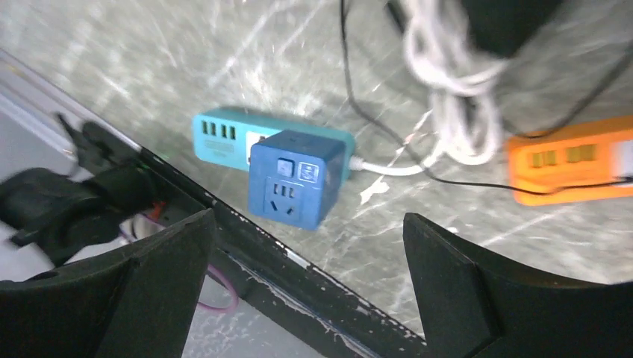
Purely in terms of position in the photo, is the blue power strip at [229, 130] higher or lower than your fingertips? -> higher
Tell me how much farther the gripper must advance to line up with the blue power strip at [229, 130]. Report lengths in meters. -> ~0.152 m
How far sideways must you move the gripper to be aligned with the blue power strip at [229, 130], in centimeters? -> left 8.4 cm
